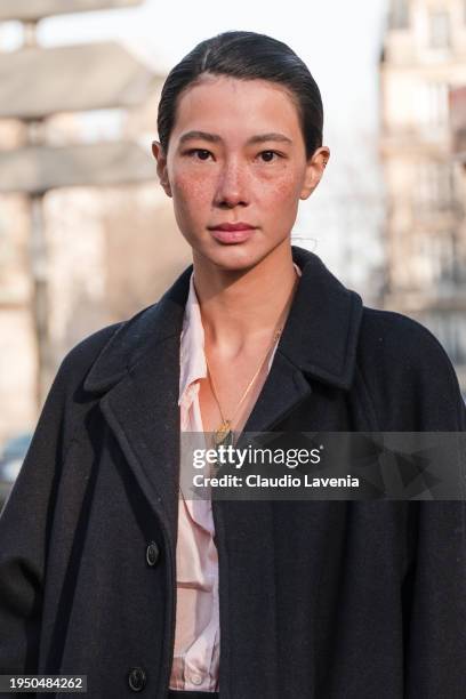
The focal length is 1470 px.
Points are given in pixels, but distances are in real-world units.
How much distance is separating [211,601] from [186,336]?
20.0 inches

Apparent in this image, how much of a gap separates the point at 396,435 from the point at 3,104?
19.0 feet

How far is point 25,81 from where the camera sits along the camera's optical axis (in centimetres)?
774

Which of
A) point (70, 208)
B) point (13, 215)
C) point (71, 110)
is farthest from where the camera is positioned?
point (70, 208)

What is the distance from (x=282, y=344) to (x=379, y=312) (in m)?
0.17

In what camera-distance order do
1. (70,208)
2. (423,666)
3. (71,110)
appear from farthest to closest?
(70,208)
(71,110)
(423,666)

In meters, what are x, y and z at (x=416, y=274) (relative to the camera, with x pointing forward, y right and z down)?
(52.34, 6.51, -2.66)

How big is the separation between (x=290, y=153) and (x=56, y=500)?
2.37ft

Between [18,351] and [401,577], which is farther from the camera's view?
[18,351]

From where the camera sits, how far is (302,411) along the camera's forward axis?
2412 millimetres

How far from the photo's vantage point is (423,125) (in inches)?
2069

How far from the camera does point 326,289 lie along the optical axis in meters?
2.49

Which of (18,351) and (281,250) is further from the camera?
(18,351)

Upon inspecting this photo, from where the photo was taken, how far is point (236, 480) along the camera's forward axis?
235cm

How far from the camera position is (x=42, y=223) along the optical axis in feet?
26.6

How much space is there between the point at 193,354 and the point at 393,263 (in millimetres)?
48201

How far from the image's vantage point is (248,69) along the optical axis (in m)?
2.40

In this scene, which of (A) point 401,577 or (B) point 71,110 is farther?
(B) point 71,110

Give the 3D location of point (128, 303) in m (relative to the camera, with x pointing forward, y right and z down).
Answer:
(42.28, -3.00, -1.33)

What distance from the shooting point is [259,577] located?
2.28 metres

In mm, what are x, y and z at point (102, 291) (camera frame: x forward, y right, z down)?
(47000, -4173, -1841)

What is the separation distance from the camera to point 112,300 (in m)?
43.4

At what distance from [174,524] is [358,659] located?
0.36m
